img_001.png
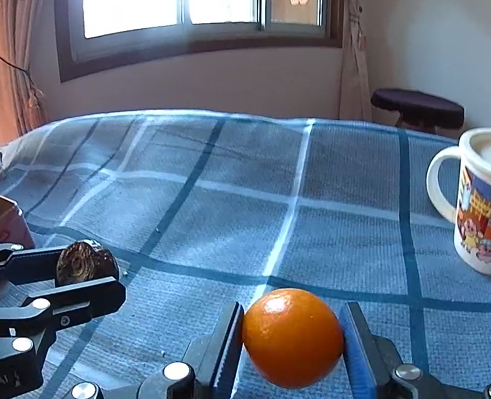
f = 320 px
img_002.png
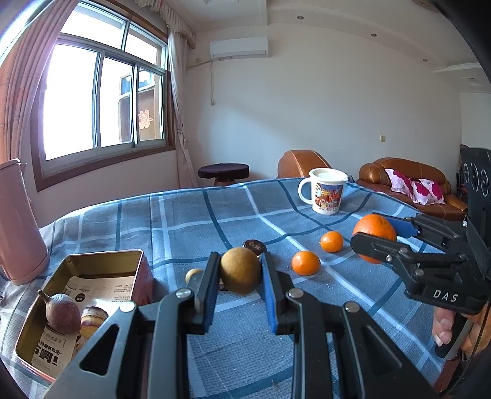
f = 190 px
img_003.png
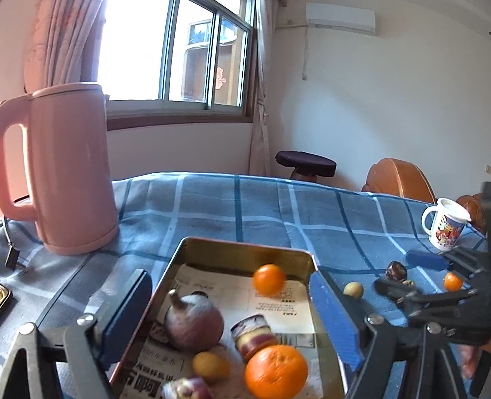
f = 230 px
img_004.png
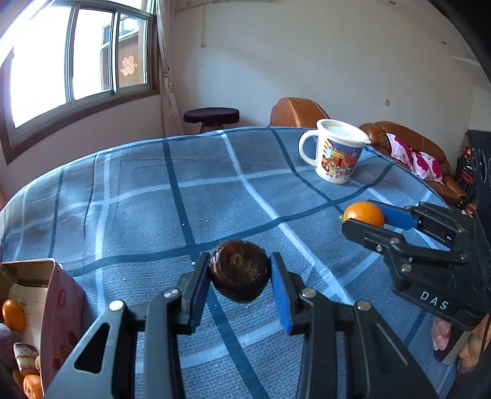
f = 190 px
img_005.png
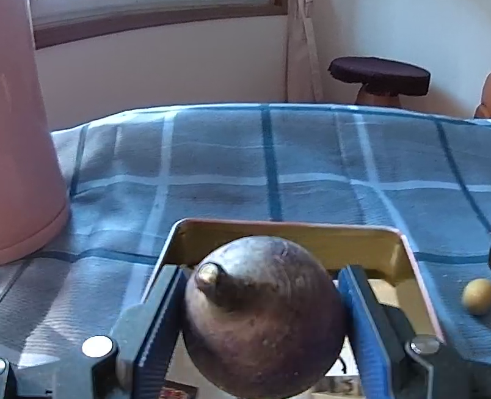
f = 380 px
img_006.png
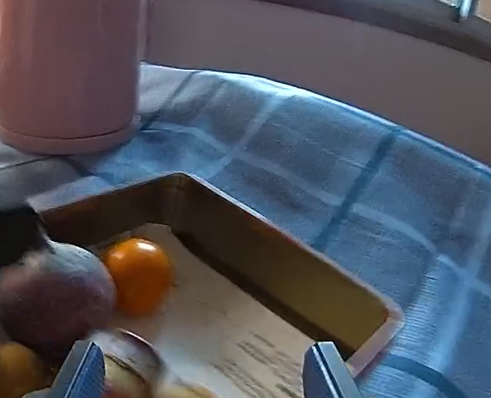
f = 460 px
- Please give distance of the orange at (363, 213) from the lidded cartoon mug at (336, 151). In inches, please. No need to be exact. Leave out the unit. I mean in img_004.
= 7
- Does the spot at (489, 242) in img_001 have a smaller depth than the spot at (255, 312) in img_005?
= nope
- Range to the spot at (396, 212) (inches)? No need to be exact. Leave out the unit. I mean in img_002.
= 13
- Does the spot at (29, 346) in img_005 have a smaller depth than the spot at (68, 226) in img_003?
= yep
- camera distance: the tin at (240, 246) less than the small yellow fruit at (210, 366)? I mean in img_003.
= nope
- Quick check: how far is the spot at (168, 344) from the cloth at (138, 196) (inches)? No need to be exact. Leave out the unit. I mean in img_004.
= 9
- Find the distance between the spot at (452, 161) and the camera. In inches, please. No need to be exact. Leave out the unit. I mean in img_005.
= 15
